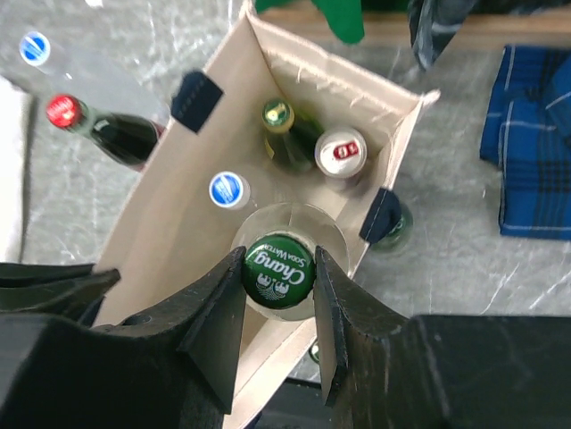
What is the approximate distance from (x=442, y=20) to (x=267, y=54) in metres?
0.187

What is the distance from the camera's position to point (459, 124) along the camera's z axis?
46.6 centimetres

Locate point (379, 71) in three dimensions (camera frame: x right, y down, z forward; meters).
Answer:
(0.121, -0.196, 0.484)

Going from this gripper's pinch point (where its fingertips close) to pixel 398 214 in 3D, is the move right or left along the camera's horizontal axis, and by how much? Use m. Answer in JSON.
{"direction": "right", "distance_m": 0.073}

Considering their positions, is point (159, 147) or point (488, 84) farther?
point (488, 84)

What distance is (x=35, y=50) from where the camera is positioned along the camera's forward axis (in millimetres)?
324

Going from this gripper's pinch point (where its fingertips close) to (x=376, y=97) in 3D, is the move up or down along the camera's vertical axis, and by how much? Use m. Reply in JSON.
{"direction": "up", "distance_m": 0.099}

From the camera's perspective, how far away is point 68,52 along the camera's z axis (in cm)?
34.4

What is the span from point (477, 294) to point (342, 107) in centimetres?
31.4

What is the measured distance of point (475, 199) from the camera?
458 millimetres

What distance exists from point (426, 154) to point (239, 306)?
0.442 meters

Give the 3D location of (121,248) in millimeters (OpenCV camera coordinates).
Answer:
(-132, 28, 270)

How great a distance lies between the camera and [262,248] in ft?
0.432

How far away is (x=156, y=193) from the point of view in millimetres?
277

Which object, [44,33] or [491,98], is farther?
[44,33]

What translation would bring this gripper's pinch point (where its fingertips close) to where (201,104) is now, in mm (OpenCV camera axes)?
(-61, -98, 107)

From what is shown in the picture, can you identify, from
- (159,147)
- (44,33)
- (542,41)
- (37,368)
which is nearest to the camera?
(37,368)

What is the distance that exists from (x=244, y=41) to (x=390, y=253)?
32.5 cm

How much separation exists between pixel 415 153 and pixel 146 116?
0.365 metres

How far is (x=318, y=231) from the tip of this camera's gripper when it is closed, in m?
0.030

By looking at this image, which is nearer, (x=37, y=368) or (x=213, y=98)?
(x=37, y=368)

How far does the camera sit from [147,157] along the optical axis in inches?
14.50

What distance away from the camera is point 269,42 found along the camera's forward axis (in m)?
0.255

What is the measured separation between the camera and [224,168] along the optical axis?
0.369m

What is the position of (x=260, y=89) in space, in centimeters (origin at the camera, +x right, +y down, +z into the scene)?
(-3.0, -11.2, 32.0)

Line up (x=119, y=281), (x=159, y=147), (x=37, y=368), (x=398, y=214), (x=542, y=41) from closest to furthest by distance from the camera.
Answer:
(x=37, y=368), (x=398, y=214), (x=159, y=147), (x=119, y=281), (x=542, y=41)

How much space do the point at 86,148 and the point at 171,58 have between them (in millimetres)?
192
